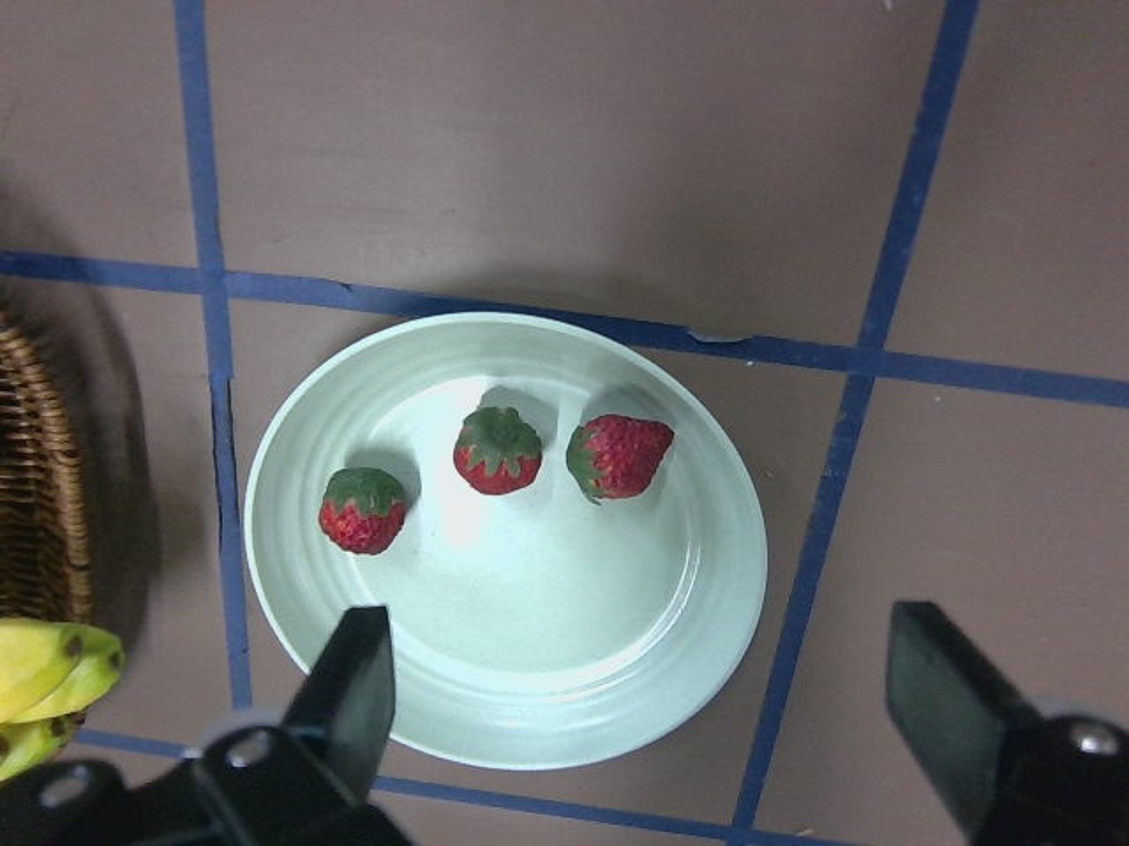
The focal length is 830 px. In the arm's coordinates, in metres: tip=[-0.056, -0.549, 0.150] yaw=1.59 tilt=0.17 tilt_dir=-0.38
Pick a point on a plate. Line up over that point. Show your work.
Plate: pixel (567, 626)
Going straight down, the gripper lands at: (646, 391)
Error right in the picture: about -0.032 m
Error up in the picture: about -0.108 m
Picture right, in the arm's axes = (cos(yaw), sin(yaw)) = (cos(1.59), sin(1.59)) = (-0.019, 1.000)
Picture up, in the arm's axes = (-sin(yaw), cos(yaw)) = (-1.000, -0.019)
Move = error right * picture right + error up * picture up = -0.032 * (-0.019, 1.000) + (-0.108) * (-1.000, -0.019) = (0.109, -0.030) m
Target = tip + move = (-0.056, -0.549) + (0.109, -0.030) = (0.053, -0.579) m
Length of the move = sqrt(0.109^2 + (-0.030)^2) = 0.113 m
Lined up before moving (within 0.02 m)? 0.113 >= 0.02, so no
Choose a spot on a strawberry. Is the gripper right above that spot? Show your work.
Strawberry: pixel (613, 457)
Going straight down, the gripper lands at: (646, 391)
Error right in the picture: about -0.011 m
Error up in the picture: about -0.020 m
Picture right, in the arm's axes = (cos(yaw), sin(yaw)) = (cos(1.59), sin(1.59)) = (-0.019, 1.000)
Picture up, in the arm's axes = (-sin(yaw), cos(yaw)) = (-1.000, -0.019)
Move = error right * picture right + error up * picture up = -0.011 * (-0.019, 1.000) + (-0.020) * (-1.000, -0.019) = (0.020, -0.011) m
Target = tip + move = (-0.056, -0.549) + (0.020, -0.011) = (-0.036, -0.560) m
Length of the move = sqrt(0.020^2 + (-0.011)^2) = 0.023 m
Lined up (within 0.02 m)? 0.023 >= 0.02, so no
